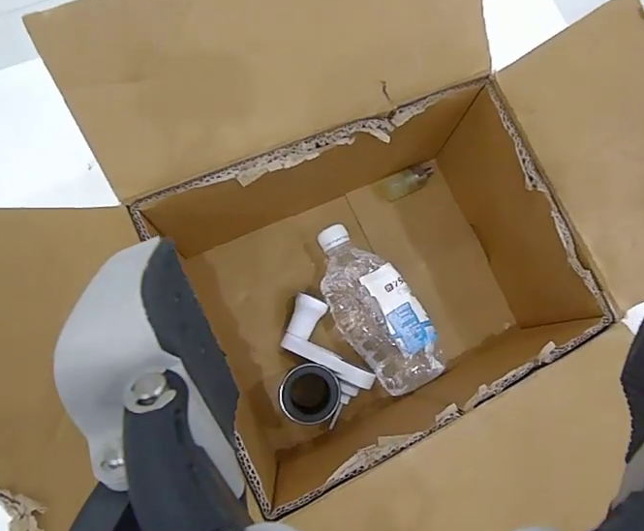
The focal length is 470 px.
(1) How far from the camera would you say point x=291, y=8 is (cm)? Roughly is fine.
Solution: about 31 cm
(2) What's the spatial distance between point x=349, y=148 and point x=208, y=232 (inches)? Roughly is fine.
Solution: about 6 in
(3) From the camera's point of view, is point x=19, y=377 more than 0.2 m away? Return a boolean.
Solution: true
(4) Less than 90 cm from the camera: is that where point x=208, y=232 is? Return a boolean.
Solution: true
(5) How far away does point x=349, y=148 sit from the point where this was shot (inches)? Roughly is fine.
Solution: about 15 in
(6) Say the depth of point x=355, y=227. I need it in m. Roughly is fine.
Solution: about 0.50 m
